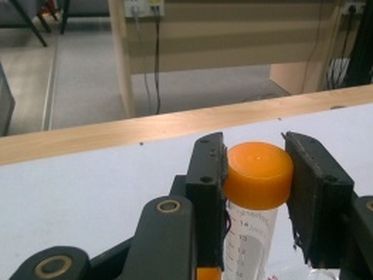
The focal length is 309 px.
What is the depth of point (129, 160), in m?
0.350
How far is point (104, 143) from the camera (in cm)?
40.9
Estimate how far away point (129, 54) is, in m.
1.453
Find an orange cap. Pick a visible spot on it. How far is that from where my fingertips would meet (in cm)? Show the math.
Where the fingertips would meet: at (248, 175), depth ≈ 11.4 cm
Orange cap: at (258, 175), depth ≈ 8.6 cm
Ahead = object depth − fingertip depth = 8.6 − 11.4 = -2.8 cm
Right of the fingertips ≈ 0.1 cm
Down from the fingertips ≈ -0.2 cm
Distance = √(ahead² + right² + down²) = √((-2.8)² + 0.1² + (-0.2)²) = 2.8 cm
